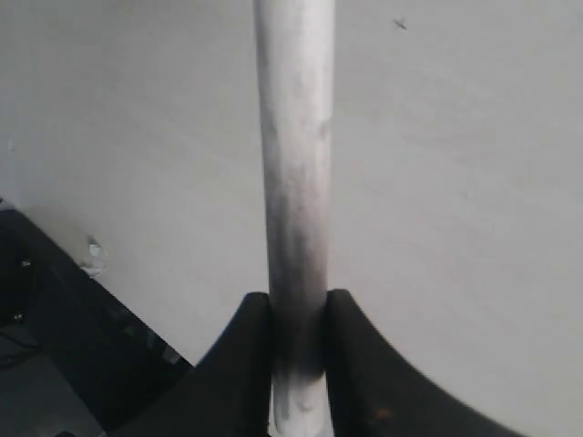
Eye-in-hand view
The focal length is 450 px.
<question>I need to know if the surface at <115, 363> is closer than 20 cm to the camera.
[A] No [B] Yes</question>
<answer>[A] No</answer>
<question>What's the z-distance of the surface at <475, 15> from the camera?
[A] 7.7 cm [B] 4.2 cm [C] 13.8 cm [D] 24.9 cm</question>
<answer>[D] 24.9 cm</answer>
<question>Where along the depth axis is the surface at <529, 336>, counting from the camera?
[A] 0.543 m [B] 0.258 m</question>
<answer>[B] 0.258 m</answer>
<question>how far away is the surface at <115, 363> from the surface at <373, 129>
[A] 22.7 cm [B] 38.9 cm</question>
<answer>[B] 38.9 cm</answer>
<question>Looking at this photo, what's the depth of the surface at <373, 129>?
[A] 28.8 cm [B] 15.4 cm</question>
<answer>[A] 28.8 cm</answer>
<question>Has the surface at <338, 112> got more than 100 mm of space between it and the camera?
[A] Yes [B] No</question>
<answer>[A] Yes</answer>
